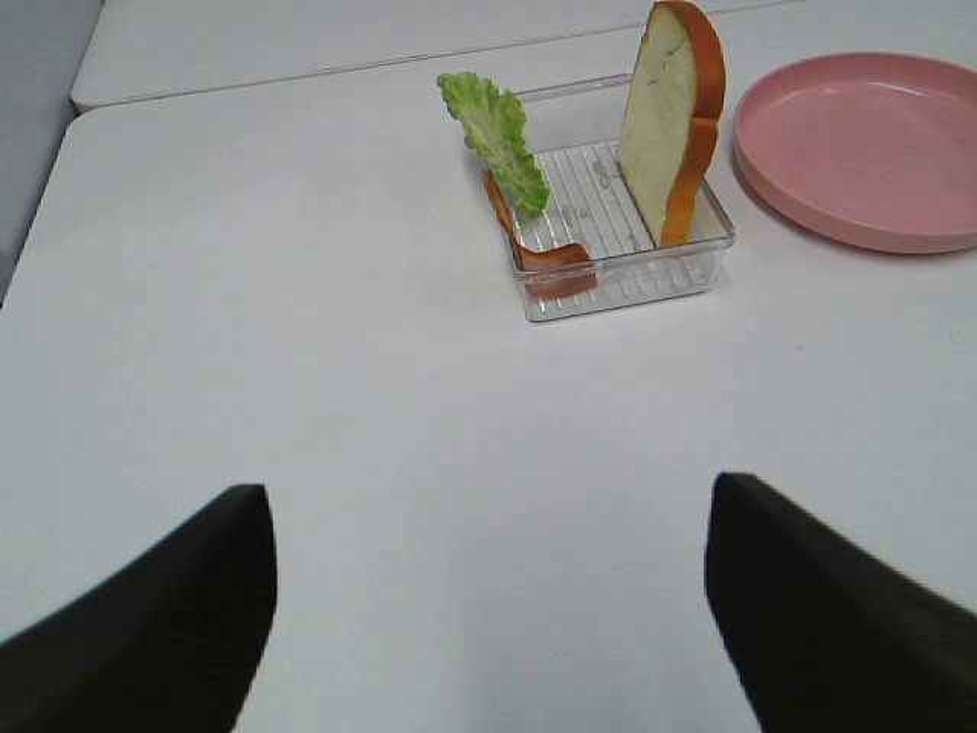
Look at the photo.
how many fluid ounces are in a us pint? there are 16 us fluid ounces in a us pint.
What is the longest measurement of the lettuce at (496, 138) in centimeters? 11.2
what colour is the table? white
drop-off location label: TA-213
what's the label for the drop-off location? TA-213
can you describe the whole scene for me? a white table has a clear plastic tray near the far side, holding a slice of bread, a piece of lettuce and some reddish-brown pieces. a pink plate sits to the right of the tray, partly out of frame. two dark gripper fingers poke in from the bottom of the view.
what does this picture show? it shows a clear tray of sandwich-type food items next to a pink plate on a white table, with dark gripper fingers in the foreground.
